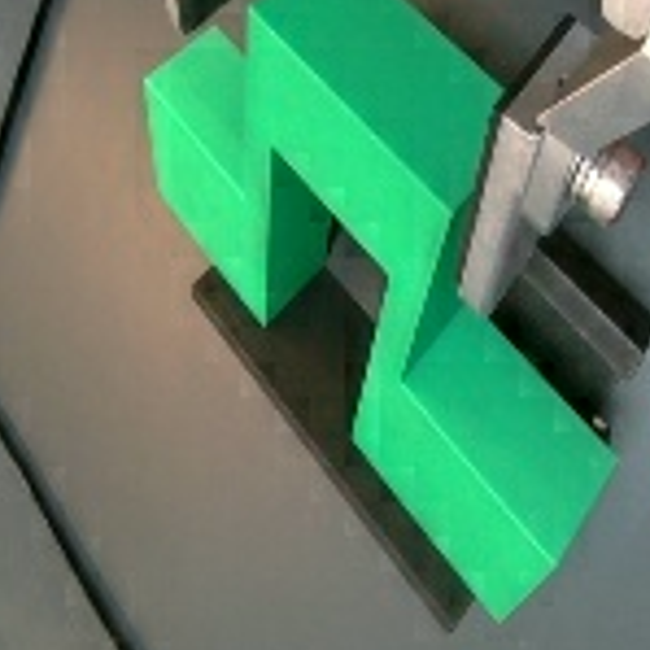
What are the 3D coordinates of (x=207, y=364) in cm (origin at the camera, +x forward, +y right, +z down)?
(28.9, -5.0, 1.2)

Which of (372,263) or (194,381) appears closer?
(372,263)

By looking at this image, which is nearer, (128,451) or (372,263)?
(372,263)

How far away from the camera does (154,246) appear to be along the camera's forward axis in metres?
0.297

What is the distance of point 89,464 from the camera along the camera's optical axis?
0.331 m

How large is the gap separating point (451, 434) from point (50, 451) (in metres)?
0.241

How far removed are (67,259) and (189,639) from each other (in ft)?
0.476

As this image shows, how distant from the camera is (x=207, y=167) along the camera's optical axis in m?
0.209

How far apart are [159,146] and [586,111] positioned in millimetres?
165

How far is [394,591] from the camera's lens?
0.256 m

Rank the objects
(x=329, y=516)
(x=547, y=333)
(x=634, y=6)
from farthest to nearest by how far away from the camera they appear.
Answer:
1. (x=329, y=516)
2. (x=547, y=333)
3. (x=634, y=6)

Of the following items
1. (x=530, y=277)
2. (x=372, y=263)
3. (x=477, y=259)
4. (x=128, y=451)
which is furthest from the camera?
(x=128, y=451)

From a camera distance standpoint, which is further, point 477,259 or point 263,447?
point 263,447

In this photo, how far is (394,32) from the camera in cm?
15.5

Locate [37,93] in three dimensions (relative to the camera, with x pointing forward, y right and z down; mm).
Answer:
(324, -142, -86)

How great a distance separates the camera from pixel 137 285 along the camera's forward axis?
0.998 feet

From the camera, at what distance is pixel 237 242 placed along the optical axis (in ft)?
0.714

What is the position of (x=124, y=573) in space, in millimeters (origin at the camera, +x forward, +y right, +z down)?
(326, -95, 88)

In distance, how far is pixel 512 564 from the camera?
0.598ft

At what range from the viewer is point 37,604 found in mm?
327

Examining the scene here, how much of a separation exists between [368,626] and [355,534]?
26 millimetres

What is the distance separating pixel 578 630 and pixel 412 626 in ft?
0.189

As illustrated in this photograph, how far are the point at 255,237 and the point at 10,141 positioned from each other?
0.197m
